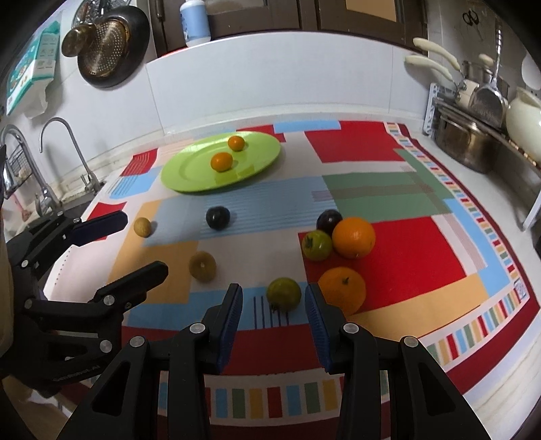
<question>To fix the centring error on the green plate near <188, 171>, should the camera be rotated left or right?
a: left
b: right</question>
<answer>a</answer>
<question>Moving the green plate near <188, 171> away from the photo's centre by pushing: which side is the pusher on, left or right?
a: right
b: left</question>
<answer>a</answer>
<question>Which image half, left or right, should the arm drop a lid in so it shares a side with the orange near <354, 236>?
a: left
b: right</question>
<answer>b</answer>
